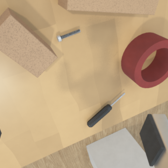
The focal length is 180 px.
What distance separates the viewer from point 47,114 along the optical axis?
393mm

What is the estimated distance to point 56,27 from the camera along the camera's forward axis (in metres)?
0.302

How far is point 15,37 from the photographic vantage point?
0.239m

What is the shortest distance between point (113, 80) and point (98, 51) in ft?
0.284

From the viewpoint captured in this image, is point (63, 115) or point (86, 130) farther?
point (86, 130)

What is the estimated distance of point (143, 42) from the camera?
0.357 meters

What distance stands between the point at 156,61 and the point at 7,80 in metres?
0.321

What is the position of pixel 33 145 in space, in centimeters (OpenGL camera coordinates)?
(-11.9, -14.5, -42.8)

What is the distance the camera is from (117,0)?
0.270m

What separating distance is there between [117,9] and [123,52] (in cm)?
12.0

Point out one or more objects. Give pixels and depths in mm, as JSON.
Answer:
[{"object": "screwdriver", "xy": [101, 113], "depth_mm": 441}, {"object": "box", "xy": [20, 43], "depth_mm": 246}, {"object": "bolt", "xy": [67, 35], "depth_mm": 309}]

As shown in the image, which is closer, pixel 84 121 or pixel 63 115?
pixel 63 115

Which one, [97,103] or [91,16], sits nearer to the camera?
[91,16]

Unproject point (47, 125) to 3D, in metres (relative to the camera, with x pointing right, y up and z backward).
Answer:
(-0.082, -0.094, -0.411)

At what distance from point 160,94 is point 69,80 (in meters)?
0.284

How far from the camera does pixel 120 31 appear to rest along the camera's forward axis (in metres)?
0.356

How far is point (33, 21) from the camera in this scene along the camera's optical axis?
0.283m

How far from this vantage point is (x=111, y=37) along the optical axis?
355 mm
